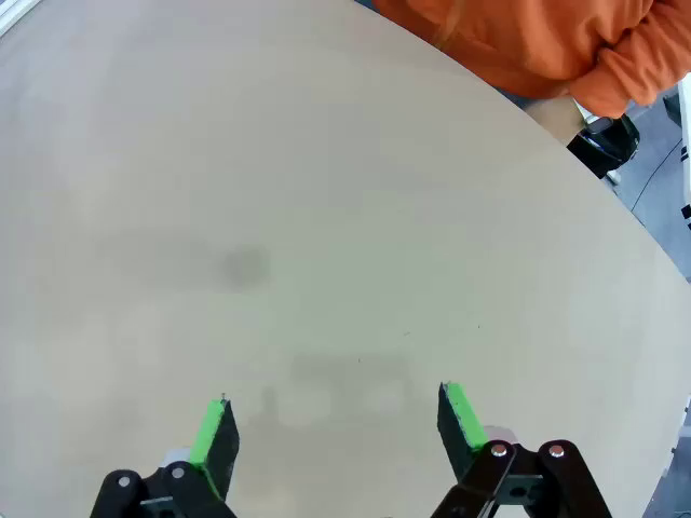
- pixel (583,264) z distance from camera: 0.253 m
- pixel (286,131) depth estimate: 0.275 m
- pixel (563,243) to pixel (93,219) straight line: 0.360 m
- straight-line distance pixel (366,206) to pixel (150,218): 0.159 m
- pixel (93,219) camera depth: 0.271 m
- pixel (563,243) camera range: 0.256 m
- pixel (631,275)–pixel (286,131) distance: 0.288 m
